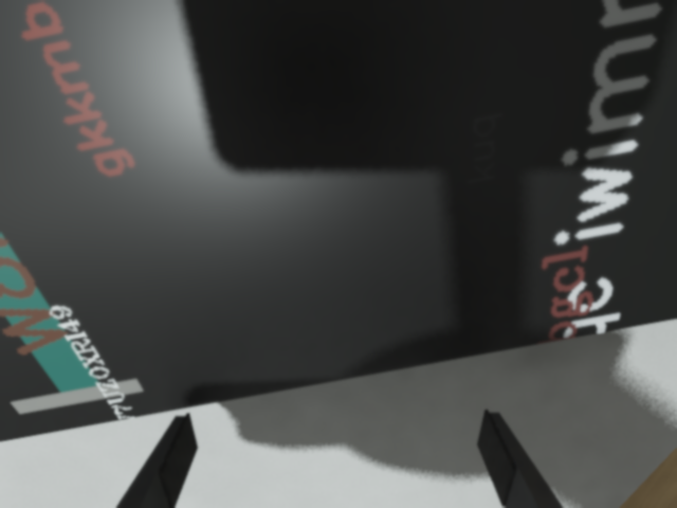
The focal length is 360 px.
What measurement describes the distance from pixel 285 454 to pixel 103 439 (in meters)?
0.059

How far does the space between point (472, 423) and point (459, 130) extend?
0.335 ft

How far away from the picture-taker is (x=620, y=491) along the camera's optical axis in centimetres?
14.3

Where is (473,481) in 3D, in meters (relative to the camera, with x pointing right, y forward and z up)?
(0.051, 0.135, -0.086)

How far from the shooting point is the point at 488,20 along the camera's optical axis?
54 mm

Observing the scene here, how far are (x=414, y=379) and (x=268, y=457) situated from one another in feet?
0.192

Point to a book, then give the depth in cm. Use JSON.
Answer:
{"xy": [319, 192], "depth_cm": 6.4}

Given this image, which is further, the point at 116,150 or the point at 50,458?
the point at 50,458

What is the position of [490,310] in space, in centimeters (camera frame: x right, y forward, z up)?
(3.3, 7.8, -1.2)

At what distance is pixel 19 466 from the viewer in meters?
0.118

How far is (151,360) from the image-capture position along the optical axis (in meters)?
0.079

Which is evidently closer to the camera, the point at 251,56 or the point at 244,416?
the point at 251,56

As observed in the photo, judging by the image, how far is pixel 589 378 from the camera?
115mm

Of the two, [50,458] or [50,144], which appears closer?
[50,144]

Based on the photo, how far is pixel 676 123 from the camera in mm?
63

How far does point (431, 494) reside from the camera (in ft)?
0.449

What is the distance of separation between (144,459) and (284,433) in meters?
0.048

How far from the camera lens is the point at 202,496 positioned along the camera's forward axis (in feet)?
0.426
